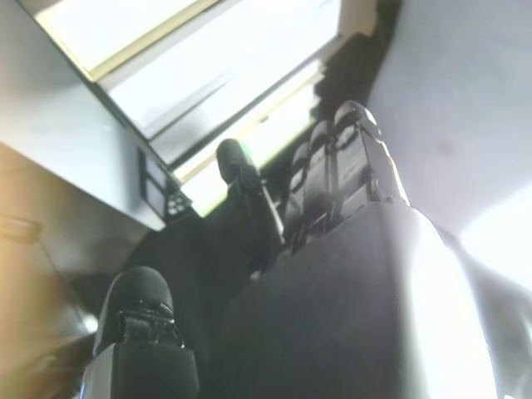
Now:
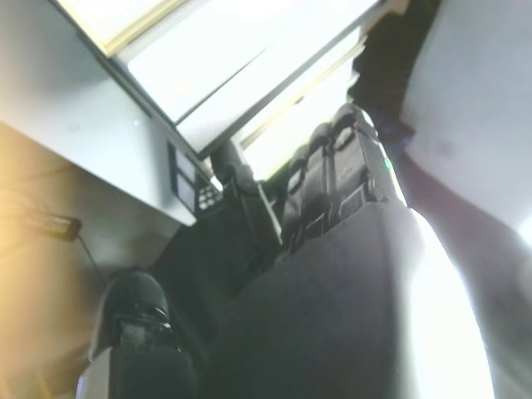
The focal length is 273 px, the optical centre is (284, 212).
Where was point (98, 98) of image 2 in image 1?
[68, 102]
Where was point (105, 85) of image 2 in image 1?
[76, 89]
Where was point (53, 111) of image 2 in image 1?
[21, 114]
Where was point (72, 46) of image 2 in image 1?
[45, 51]
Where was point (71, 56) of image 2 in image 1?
[42, 61]
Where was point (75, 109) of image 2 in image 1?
[44, 112]
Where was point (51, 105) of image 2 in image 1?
[19, 107]
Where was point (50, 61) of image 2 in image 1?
[21, 64]
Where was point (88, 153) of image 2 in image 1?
[55, 156]
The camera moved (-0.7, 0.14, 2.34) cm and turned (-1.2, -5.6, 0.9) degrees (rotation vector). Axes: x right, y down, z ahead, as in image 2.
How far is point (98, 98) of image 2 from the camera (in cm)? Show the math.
Same point in image 1: (68, 102)
Lens distortion: small
Corrected for the turn = (68, 102) rotated by (1.2, 5.6, -0.9) degrees = (105, 106)
Disparity in y = 106 − 98 = 8 px, too small to triangulate
Depth ≈ 36.3 cm
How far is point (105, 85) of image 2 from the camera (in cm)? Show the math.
Same point in image 1: (76, 89)
Lens distortion: small
Corrected for the turn = (76, 89) rotated by (1.2, 5.6, -0.9) degrees = (112, 93)
Disparity in y = 93 − 85 = 8 px, too small to triangulate
Depth ≈ 35.8 cm
